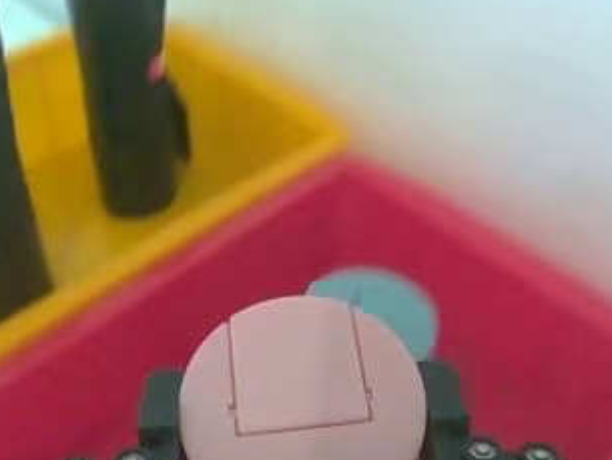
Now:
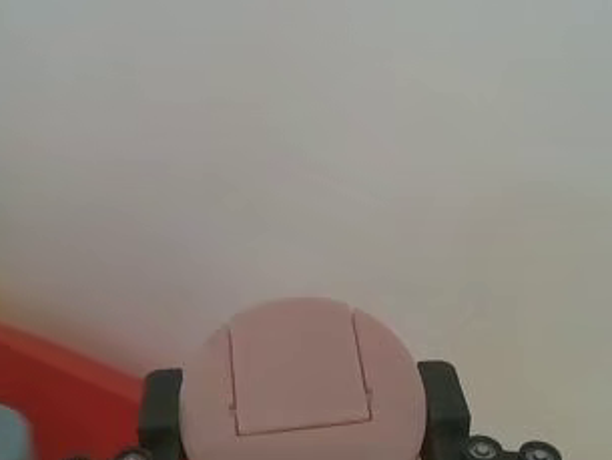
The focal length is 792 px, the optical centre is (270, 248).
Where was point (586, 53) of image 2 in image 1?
out of view
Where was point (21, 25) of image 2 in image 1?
out of view
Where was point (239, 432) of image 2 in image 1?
moved
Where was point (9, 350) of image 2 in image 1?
[392, 208]
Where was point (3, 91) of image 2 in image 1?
out of view
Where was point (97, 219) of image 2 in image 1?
[542, 53]
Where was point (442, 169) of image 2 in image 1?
out of view
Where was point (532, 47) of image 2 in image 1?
out of view
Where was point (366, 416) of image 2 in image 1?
moved
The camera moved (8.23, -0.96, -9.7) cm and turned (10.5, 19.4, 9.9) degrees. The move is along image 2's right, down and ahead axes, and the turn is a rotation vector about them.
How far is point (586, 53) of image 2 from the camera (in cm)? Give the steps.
In image 1: out of view, so can't triangulate
Depth by eye ~ 28.4 cm
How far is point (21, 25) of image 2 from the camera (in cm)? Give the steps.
In image 1: out of view, so can't triangulate
Depth by eye ~ 39.1 cm
